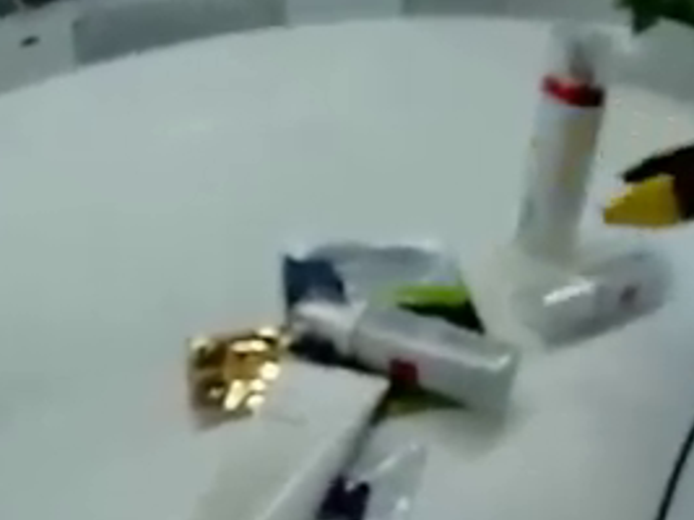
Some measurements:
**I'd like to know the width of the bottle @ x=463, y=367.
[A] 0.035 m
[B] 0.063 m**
[A]

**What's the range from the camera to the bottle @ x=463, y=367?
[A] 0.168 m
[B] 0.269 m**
[B]

